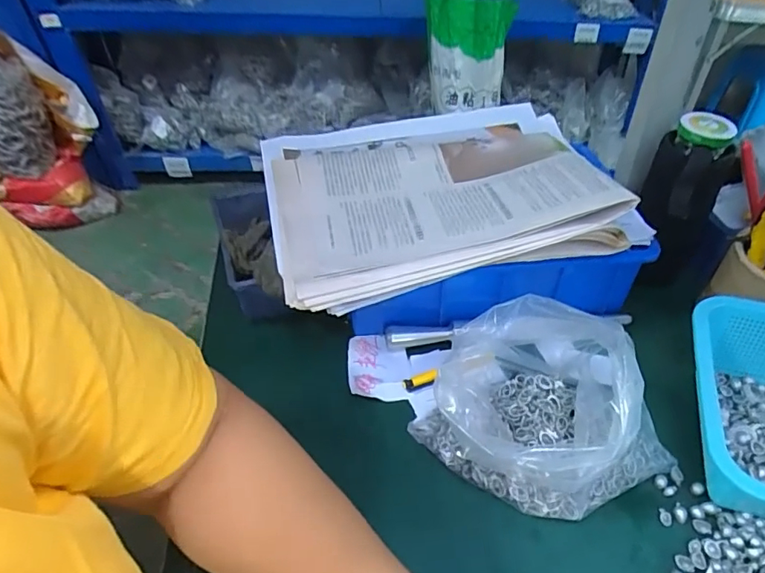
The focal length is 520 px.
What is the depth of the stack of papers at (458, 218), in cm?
48.0
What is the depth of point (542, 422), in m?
0.344
